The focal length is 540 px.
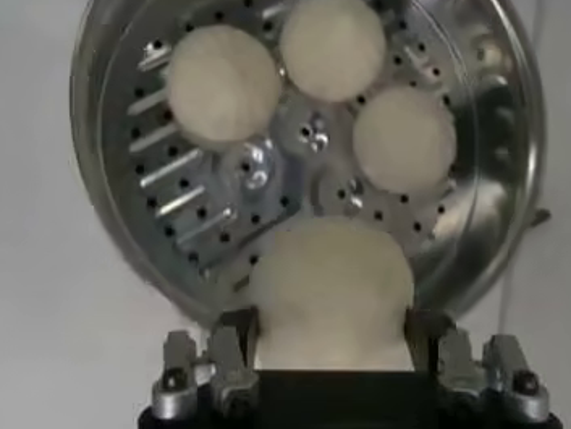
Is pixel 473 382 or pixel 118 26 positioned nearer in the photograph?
pixel 473 382

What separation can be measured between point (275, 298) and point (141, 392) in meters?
0.295

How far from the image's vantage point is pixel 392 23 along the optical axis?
413 mm

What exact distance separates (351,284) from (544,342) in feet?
1.382

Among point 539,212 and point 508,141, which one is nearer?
point 508,141

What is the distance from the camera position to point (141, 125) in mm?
359

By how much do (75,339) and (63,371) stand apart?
28mm

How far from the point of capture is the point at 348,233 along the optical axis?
24.7cm

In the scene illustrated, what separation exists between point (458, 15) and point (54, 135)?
36.1 cm

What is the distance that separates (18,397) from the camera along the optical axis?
458mm

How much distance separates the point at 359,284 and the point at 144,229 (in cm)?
16.7

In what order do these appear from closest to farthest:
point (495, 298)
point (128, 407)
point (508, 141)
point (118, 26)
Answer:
point (118, 26) < point (508, 141) < point (128, 407) < point (495, 298)

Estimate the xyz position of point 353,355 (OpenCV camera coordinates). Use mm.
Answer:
(30, 61, 232)

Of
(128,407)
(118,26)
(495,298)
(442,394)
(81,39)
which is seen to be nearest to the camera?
(442,394)

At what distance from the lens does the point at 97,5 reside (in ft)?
0.958

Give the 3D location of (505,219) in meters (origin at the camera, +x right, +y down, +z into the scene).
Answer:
(0.147, 0.003, 0.352)

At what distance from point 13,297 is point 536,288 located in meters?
0.513

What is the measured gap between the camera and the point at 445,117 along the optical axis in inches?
14.58

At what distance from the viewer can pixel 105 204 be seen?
283 millimetres

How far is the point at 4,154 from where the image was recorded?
47.9 cm

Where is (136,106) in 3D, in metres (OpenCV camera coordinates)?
(-0.099, -0.072, 0.359)

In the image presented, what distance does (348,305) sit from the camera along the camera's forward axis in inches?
9.29
